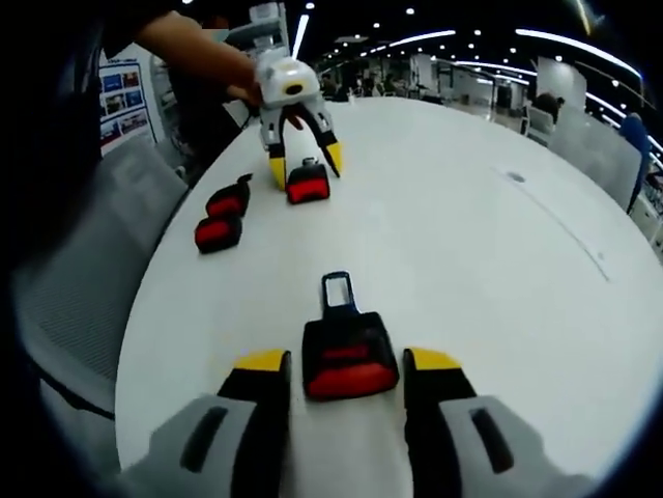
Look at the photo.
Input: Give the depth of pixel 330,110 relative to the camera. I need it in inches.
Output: 35.2 inches
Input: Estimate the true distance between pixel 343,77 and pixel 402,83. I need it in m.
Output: 1.501 metres
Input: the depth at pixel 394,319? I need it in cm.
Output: 14.1 centimetres
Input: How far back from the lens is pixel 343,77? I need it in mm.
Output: 4158 millimetres
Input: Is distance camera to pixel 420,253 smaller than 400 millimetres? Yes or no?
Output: yes
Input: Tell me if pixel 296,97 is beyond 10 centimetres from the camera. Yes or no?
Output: yes
